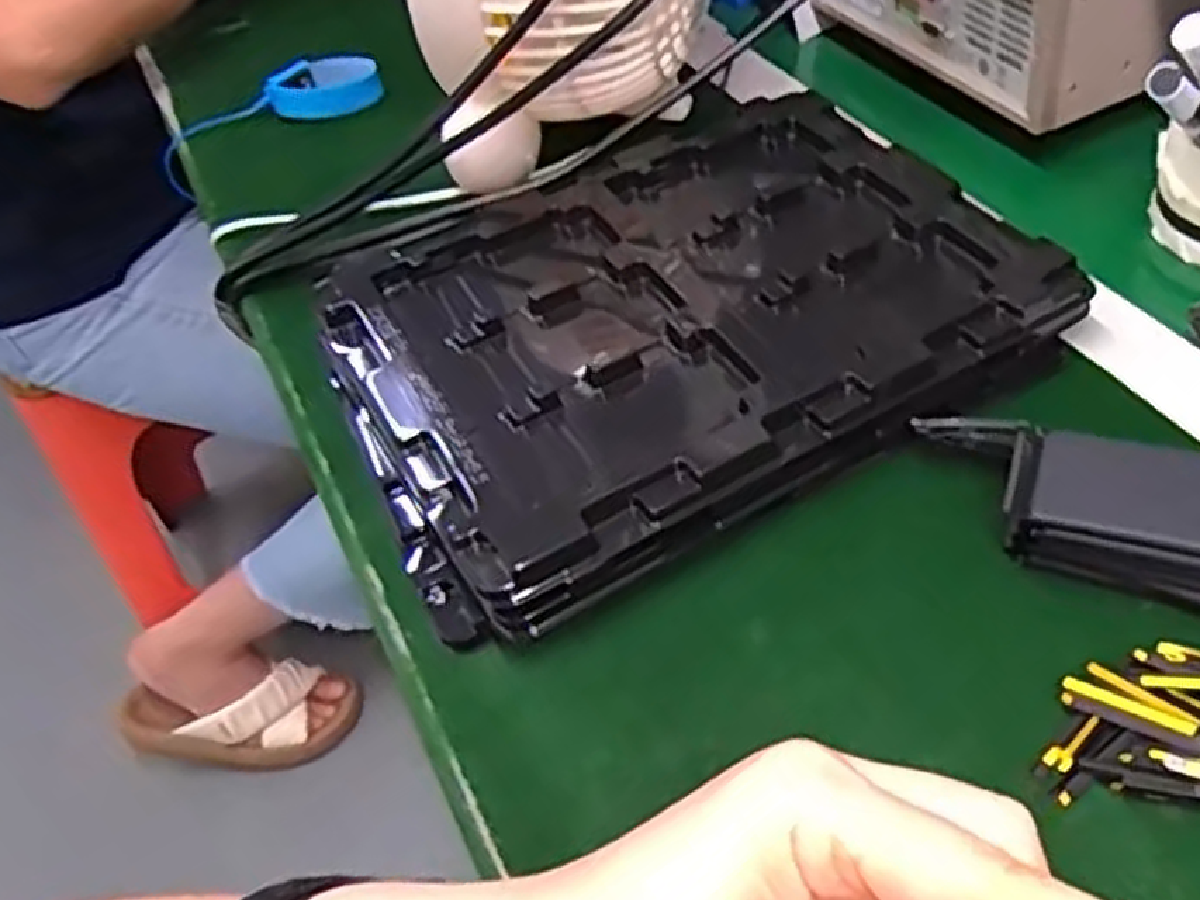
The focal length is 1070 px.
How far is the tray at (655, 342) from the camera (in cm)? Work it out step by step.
Endpoints: (414, 591), (1076, 258)
True size ≈ 32.1 cm
Size in pixels = √((1076 - 414)² + (591 - 258)²) = 741 px
Depth = focal length × true size / size in pixels = 1070 × 32.1 / 741 = 46.4 cm
